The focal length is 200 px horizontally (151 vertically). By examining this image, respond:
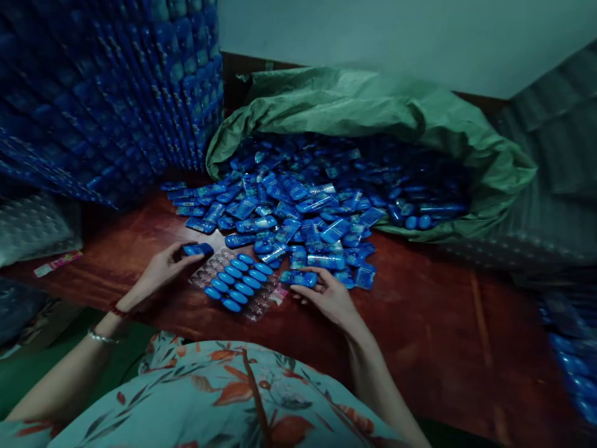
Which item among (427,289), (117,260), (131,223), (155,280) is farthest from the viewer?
(427,289)

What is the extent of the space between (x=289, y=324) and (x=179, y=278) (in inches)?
9.62

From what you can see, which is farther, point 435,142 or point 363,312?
point 363,312

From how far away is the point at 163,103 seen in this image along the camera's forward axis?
288mm

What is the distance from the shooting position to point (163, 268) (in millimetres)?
268

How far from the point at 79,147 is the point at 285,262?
0.470 metres

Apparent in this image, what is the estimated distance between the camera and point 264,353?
28.8cm

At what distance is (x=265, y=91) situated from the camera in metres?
0.557

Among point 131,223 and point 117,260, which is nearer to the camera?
point 117,260

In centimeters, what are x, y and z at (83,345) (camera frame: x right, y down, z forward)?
(-27.7, 21.7, 18.7)

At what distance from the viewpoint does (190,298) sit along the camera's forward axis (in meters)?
0.346

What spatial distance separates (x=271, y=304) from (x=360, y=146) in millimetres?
564

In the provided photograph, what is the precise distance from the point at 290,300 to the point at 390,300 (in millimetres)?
205

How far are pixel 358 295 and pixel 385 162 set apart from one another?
0.411 meters

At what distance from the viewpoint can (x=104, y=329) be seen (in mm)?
203

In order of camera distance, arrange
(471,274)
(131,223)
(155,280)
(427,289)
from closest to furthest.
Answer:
(155,280) → (131,223) → (427,289) → (471,274)

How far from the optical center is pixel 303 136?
543 mm

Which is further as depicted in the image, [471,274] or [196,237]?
[471,274]

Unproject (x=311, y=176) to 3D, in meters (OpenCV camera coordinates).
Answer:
(0.026, -0.151, 0.508)

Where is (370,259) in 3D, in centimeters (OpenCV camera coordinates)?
(14.7, 10.6, 51.0)

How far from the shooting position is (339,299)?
342 millimetres

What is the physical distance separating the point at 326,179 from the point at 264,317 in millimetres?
438

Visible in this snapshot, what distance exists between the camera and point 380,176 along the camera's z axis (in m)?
0.558
